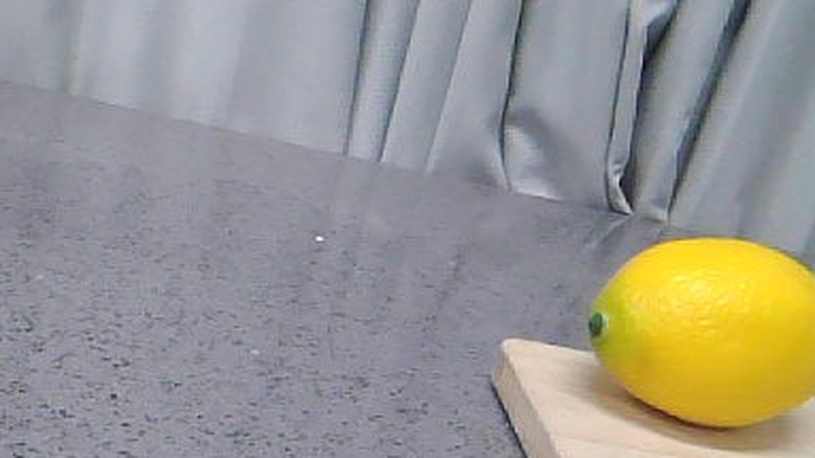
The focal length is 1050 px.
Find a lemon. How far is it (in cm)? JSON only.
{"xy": [713, 326], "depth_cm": 34.3}
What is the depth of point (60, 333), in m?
0.381
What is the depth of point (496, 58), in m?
0.704
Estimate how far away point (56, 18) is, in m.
0.713
